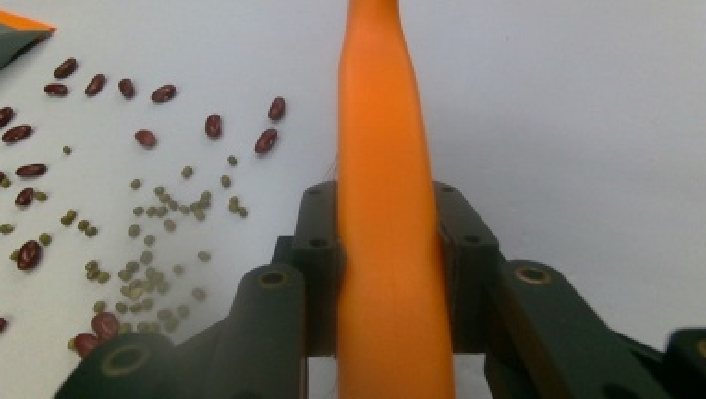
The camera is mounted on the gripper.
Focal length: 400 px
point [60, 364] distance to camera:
15.8cm
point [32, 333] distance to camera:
16.5cm
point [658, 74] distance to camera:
20.8cm
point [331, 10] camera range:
26.1cm
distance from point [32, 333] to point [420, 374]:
17.7cm
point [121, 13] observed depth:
28.3cm
